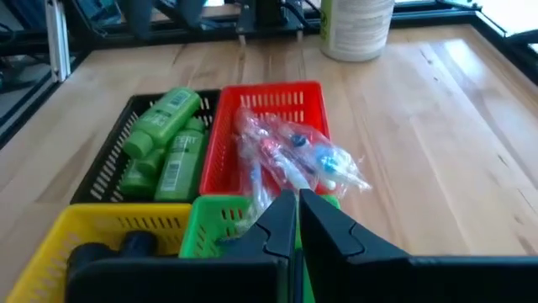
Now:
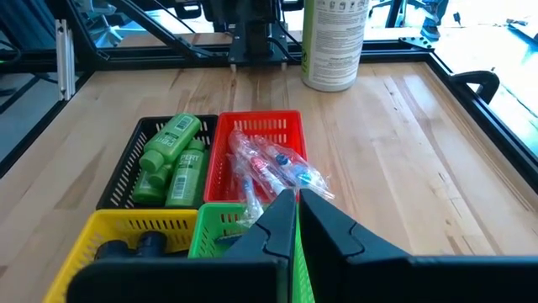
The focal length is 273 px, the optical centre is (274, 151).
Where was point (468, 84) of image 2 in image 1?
[531, 45]
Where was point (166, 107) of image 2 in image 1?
[166, 85]
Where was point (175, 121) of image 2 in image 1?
[169, 97]
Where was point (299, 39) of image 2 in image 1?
[317, 4]
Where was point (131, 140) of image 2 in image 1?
[119, 120]
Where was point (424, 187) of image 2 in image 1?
[480, 173]
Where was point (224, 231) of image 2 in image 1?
[226, 229]
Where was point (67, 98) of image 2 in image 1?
[61, 80]
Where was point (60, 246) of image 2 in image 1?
[38, 245]
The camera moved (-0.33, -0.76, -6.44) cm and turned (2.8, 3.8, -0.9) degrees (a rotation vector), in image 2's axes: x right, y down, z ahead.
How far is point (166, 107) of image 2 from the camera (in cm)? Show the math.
Same point in image 1: (166, 85)
Lens distortion: small
With the camera's turn undone = (166, 85) rotated by (-2.8, -3.8, 0.9) degrees = (147, 95)
Disparity in x = 147 - 166 = -19 px
Pixels from centre = 147 - 274 = -127 px
Depth = (focal length * move right - pixels from centre * move ahead) / disparity = (273 * (-0.33) - (-127) * (-6.44)) / (-19) = (-90.09 - 817.88) / (-19) = -907.97 / (-19) = 47.8 cm
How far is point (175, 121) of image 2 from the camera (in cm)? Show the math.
Same point in image 1: (169, 97)
Lens distortion: small
With the camera's turn undone = (169, 97) rotated by (-2.8, -3.8, 0.9) degrees = (149, 108)
Disparity in x = 149 - 175 = -26 px
Pixels from centre = 149 - 274 = -125 px
Depth = (focal length * move right - pixels from centre * move ahead) / disparity = (273 * (-0.33) - (-125) * (-6.44)) / (-26) = (-90.09 - 805) / (-26) = -895.09 / (-26) = 34.4 cm
